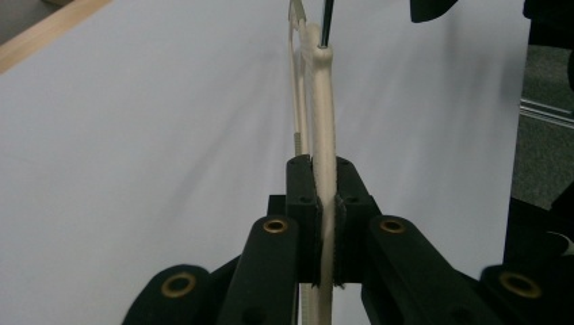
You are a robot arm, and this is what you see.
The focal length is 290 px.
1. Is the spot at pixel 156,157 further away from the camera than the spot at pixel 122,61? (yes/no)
No.
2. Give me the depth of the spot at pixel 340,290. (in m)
0.186
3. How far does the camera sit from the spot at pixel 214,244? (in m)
0.206
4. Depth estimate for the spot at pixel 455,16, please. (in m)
0.336
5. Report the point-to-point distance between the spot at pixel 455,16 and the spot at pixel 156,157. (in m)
0.358
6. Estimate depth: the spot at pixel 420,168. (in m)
0.232
